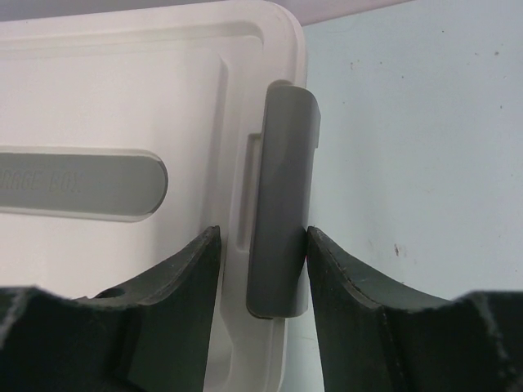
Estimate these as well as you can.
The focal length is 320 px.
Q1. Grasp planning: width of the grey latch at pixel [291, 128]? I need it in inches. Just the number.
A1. 0.9

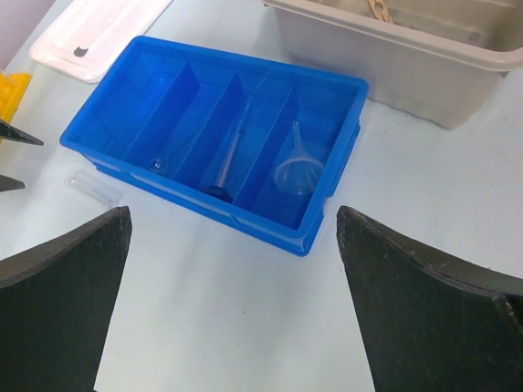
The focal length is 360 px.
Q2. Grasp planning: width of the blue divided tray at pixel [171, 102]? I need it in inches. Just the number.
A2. 8.1

